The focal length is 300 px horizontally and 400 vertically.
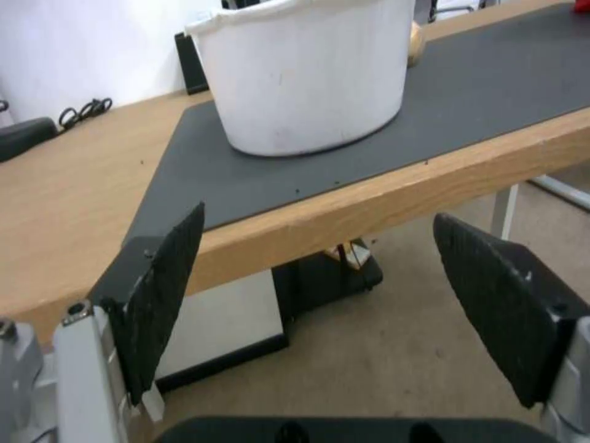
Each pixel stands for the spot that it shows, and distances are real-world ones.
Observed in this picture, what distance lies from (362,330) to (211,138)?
3.000ft

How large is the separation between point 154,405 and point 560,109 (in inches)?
45.51

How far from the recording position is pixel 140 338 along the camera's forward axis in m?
0.082

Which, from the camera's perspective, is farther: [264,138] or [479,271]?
[264,138]

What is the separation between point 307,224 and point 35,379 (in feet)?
0.491

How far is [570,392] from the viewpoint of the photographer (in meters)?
0.070

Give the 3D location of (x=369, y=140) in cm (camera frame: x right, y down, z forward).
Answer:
(6.5, -5.3, 26.1)

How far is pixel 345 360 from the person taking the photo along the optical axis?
1.036m

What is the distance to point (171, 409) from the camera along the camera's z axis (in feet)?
3.389

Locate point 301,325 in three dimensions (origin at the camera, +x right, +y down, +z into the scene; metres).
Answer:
(0.025, 0.307, 1.182)

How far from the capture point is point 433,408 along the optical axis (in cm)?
88.2

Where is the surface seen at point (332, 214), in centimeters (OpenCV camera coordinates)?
(2.5, -0.4, 20.1)

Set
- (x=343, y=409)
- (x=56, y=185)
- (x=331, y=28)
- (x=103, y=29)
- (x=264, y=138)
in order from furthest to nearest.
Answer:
1. (x=343, y=409)
2. (x=103, y=29)
3. (x=56, y=185)
4. (x=264, y=138)
5. (x=331, y=28)

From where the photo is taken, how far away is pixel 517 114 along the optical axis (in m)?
0.244

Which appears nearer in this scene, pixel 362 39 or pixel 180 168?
pixel 362 39

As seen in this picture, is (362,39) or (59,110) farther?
(59,110)

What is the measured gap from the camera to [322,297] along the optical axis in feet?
3.869

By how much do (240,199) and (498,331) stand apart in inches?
6.97

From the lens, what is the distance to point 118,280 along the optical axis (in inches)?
3.29

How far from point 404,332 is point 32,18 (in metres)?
1.249

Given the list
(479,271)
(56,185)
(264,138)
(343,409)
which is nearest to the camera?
(479,271)

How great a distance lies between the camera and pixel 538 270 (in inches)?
3.32

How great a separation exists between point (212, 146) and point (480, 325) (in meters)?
0.298
